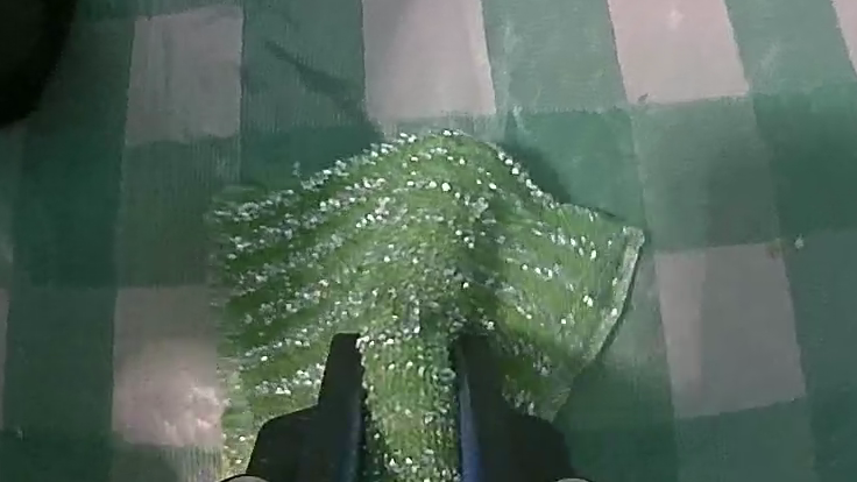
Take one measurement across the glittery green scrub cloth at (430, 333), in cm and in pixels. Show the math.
Actual size ≈ 8.2 cm
Opposite edges: (212, 244), (571, 391)
Size in the image = √((571 − 212)² + (391 − 244)²) = 388 px
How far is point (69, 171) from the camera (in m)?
0.164
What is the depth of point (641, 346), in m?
0.140
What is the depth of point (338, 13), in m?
0.170
